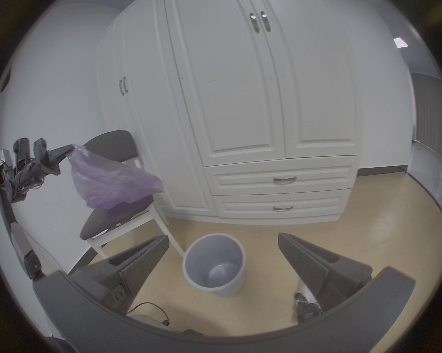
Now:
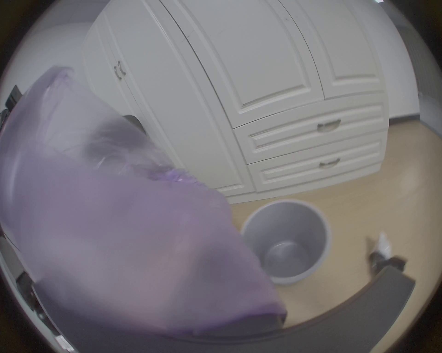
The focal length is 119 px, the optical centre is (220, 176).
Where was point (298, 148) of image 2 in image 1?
[255, 192]
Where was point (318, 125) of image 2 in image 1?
[274, 179]
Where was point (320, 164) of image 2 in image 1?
[274, 208]
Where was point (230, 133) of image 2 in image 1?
[201, 169]
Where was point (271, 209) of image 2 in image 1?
[214, 238]
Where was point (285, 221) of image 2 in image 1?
[225, 249]
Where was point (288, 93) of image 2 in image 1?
[252, 149]
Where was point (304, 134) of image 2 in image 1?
[261, 182]
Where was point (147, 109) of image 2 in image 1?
[140, 130]
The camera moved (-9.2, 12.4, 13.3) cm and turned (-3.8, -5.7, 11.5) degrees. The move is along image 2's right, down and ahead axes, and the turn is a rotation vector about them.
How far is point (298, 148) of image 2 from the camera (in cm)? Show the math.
Same point in image 1: (255, 192)
Lens distortion: too large to triangulate
Depth ≈ 45.8 cm
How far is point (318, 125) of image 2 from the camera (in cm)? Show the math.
Same point in image 1: (274, 179)
Lens distortion: too large to triangulate
Depth ≈ 37.6 cm
